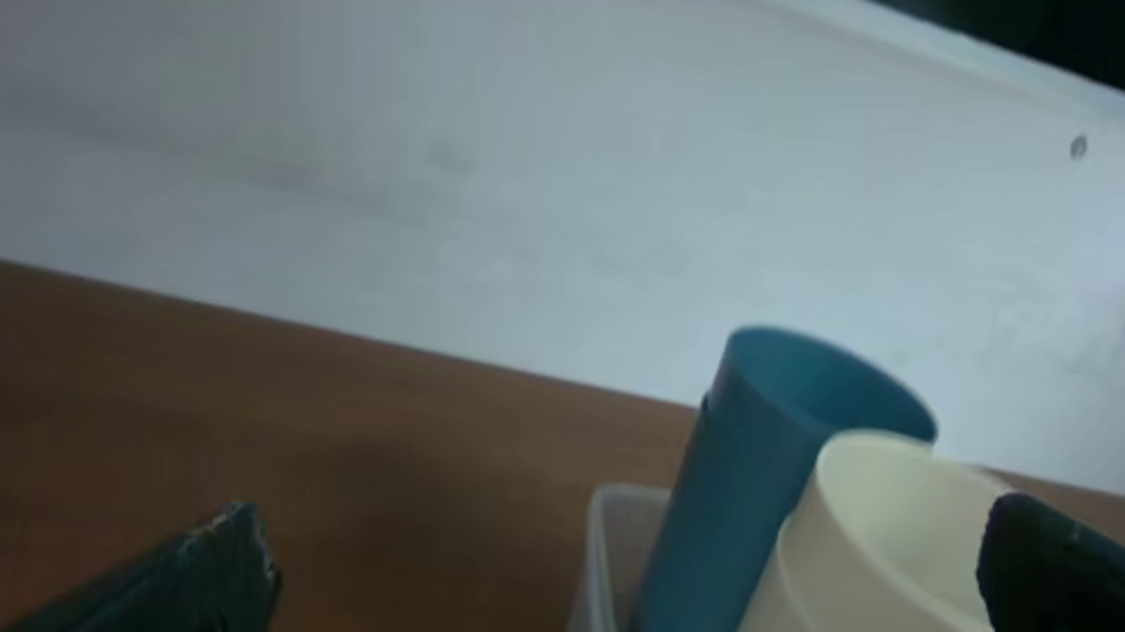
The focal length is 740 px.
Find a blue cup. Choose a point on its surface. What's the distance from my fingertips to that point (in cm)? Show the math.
Where the fingertips would meet: at (628, 537), depth ≈ 9.5 cm
Blue cup: at (735, 489), depth ≈ 28.0 cm
Ahead = object depth − fingertip depth = 28.0 − 9.5 = 18.5 cm
Right of the fingertips ≈ 3.9 cm
Down from the fingertips ≈ 4.7 cm
Distance = √(ahead² + right² + down²) = √(18.5² + 3.9² + 4.7²) = 19.5 cm
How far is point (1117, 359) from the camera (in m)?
0.764
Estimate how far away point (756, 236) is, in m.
0.659
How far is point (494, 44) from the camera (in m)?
0.571
